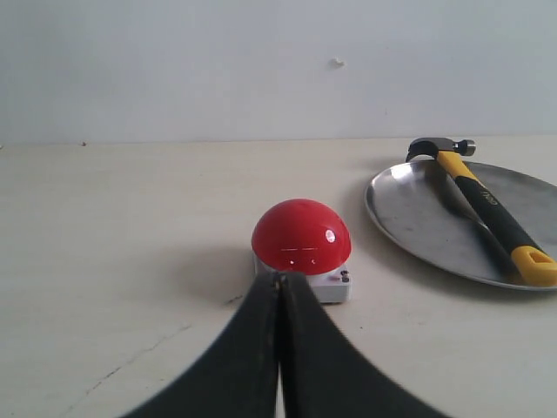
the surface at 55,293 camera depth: 39cm.
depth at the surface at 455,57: 64cm.
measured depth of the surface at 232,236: 47cm.
